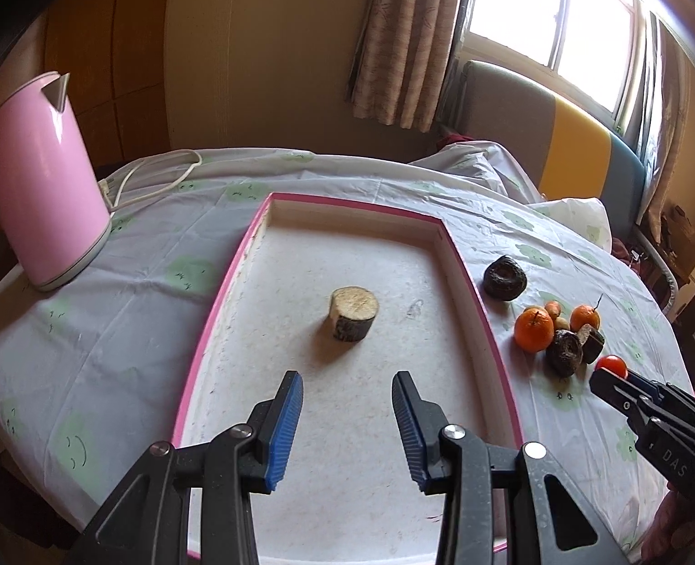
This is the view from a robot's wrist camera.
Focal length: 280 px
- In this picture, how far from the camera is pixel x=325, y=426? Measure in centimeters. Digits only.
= 14.6
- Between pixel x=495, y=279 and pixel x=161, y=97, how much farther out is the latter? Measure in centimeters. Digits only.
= 77.8
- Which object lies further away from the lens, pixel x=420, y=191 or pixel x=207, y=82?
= pixel x=207, y=82
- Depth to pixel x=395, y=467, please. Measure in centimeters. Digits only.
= 13.2
